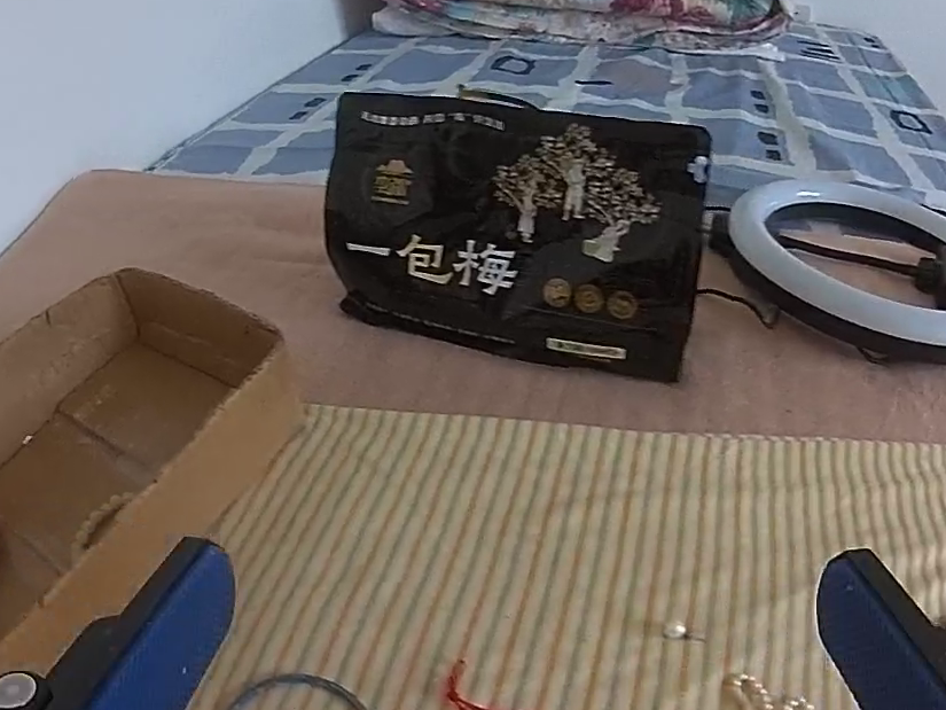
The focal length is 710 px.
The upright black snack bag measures 15.5 cm across.
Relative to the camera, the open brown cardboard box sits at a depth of 32.2 cm.
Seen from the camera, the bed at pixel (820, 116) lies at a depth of 85.9 cm.
